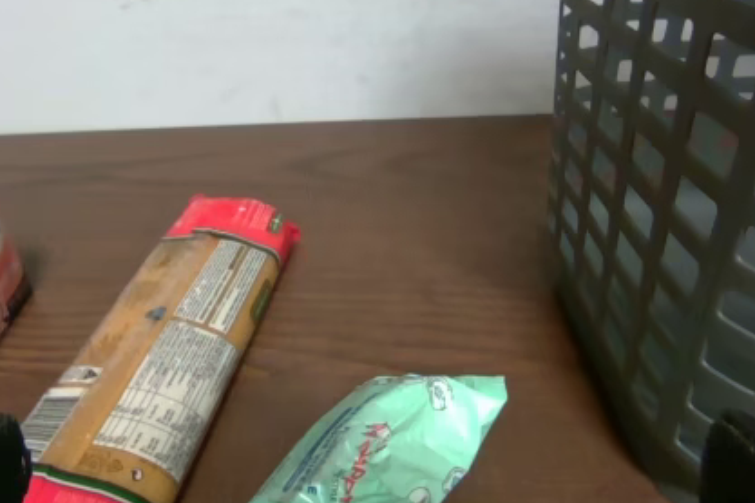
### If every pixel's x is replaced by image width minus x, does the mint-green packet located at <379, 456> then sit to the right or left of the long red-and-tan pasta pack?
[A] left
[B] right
A

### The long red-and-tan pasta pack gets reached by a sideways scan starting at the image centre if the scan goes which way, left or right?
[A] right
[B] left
B

